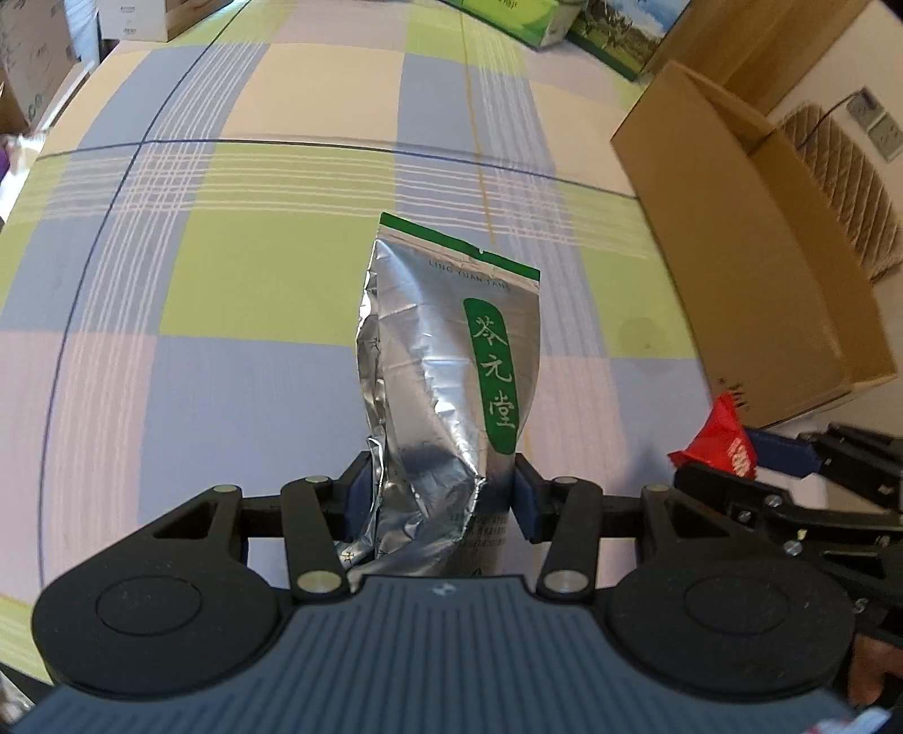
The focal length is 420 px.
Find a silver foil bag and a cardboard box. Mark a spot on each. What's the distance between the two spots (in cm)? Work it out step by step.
Silver foil bag: pixel (450, 314), depth ≈ 14.3 cm
Cardboard box: pixel (772, 286), depth ≈ 22.9 cm
Difference in the image plane ≈ 23.5 cm
Depth difference = 22.9 - 14.3 = 8.6 cm
Total distance = √(difference in the image plane² + depth difference²) = √(23.5² + 8.6²) = 25.0 cm
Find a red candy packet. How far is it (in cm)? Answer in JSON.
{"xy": [722, 444], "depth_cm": 16.4}
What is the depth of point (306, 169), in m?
0.271
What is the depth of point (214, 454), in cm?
18.8
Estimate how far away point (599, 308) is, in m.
0.296
